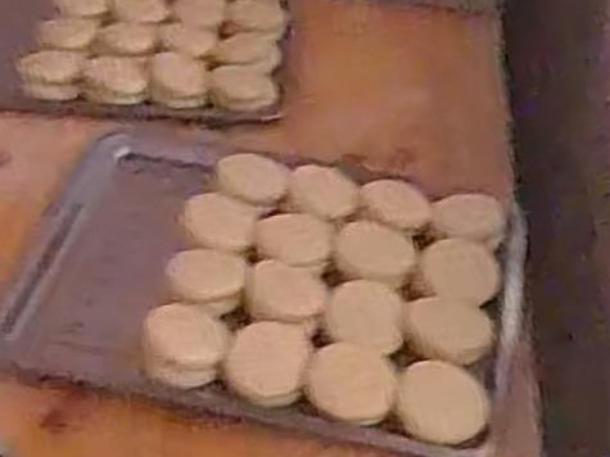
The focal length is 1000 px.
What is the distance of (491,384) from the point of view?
804 mm

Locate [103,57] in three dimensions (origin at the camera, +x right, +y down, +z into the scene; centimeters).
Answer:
(-22.0, -18.7, 109.7)

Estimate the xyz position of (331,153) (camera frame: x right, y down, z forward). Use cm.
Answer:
(2.8, -7.7, 103.2)

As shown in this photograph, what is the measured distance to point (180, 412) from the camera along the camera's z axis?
2.507 feet

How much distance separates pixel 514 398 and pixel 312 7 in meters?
0.563

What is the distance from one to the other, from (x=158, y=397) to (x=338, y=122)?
41.4 cm

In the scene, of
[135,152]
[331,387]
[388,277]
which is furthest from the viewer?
[135,152]

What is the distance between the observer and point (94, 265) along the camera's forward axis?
2.894 feet

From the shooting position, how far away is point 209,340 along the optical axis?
804 millimetres

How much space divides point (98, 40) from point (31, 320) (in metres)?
0.399

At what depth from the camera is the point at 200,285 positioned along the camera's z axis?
0.852m

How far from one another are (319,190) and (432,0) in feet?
1.391

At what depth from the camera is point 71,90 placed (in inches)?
41.70

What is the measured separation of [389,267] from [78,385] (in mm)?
293

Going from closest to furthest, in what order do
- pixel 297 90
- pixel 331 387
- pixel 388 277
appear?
pixel 331 387 → pixel 388 277 → pixel 297 90

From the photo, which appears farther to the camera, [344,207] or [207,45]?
[207,45]

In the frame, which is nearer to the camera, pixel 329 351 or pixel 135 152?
pixel 329 351

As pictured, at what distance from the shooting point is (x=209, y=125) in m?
1.039

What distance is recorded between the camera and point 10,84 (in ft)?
3.487

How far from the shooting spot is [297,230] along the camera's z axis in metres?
0.911

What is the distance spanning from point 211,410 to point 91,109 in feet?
1.377

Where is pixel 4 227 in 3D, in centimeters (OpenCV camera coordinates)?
(-27.3, -0.1, 90.6)

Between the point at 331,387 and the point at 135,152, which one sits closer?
the point at 331,387
